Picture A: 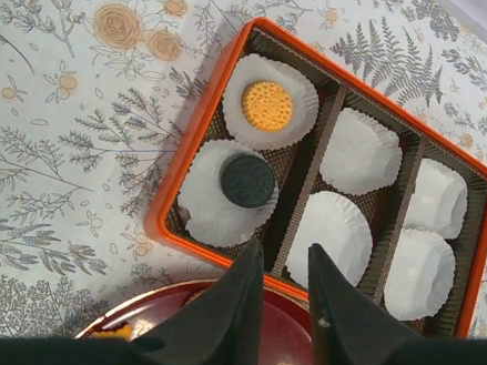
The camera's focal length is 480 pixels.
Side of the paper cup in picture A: right.
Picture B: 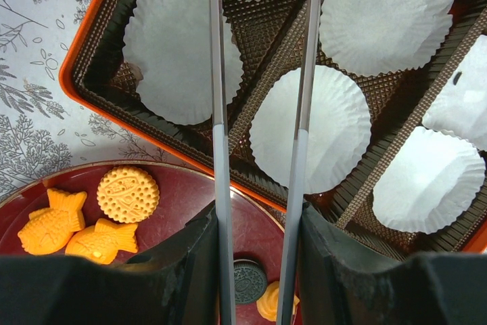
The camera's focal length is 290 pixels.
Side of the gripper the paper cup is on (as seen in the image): right
